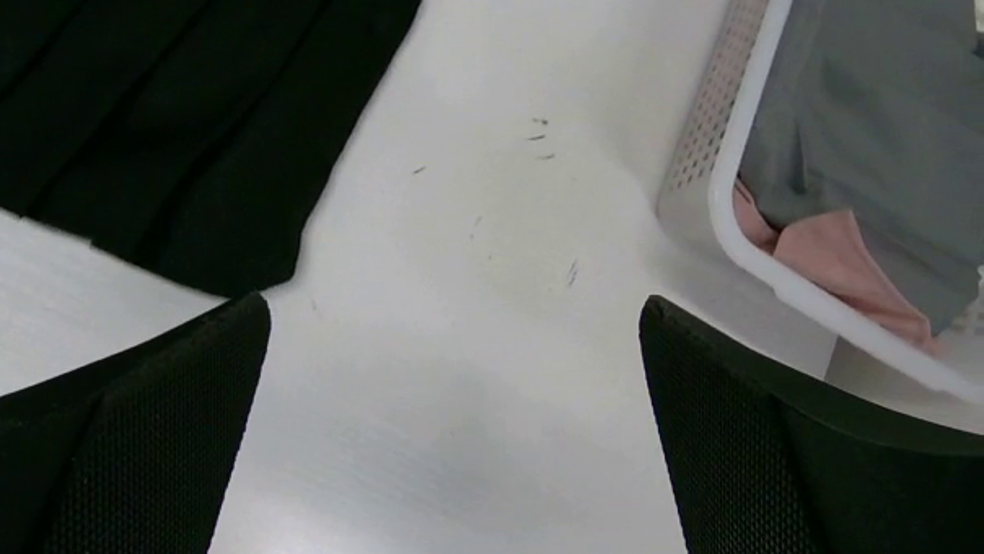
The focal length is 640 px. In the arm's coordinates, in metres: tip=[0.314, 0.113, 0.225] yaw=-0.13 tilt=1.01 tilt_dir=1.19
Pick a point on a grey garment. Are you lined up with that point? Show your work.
Grey garment: pixel (870, 119)
Where the gripper would land, going straight down: (326, 293)
Error right in the picture: about 0.310 m
Error up in the picture: about 0.104 m
Picture right, in the arm's axes = (cos(yaw), sin(yaw)) = (cos(-0.13), sin(-0.13)) = (0.992, -0.130)
Picture up, in the arm's axes = (-sin(yaw), cos(yaw)) = (0.130, 0.992)
Move = error right * picture right + error up * picture up = 0.310 * (0.992, -0.130) + 0.104 * (0.130, 0.992) = (0.321, 0.063) m
Target = tip + move = (0.314, 0.113) + (0.321, 0.063) = (0.635, 0.176) m
Distance to move = sqrt(0.321^2 + 0.063^2) = 0.327 m
Lined up (within 0.02 m)? 0.327 >= 0.02, so no
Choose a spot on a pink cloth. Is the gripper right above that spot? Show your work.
Pink cloth: pixel (823, 246)
Where the gripper would land, going straight down: (326, 293)
Error right in the picture: about 0.254 m
Error up in the picture: about 0.025 m
Picture right, in the arm's axes = (cos(yaw), sin(yaw)) = (cos(-0.13), sin(-0.13)) = (0.992, -0.130)
Picture up, in the arm's axes = (-sin(yaw), cos(yaw)) = (0.130, 0.992)
Move = error right * picture right + error up * picture up = 0.254 * (0.992, -0.130) + 0.025 * (0.130, 0.992) = (0.255, -0.008) m
Target = tip + move = (0.314, 0.113) + (0.255, -0.008) = (0.569, 0.105) m
Distance to move = sqrt(0.255^2 + (-0.008)^2) = 0.255 m
Lined up (within 0.02 m)? 0.255 >= 0.02, so no
